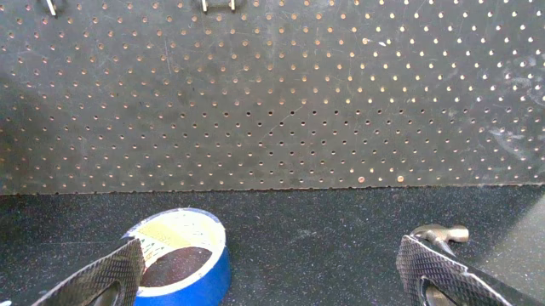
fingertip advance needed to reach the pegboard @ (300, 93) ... 23.6 centimetres
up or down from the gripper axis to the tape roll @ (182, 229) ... down
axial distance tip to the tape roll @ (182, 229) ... 12.5 centimetres
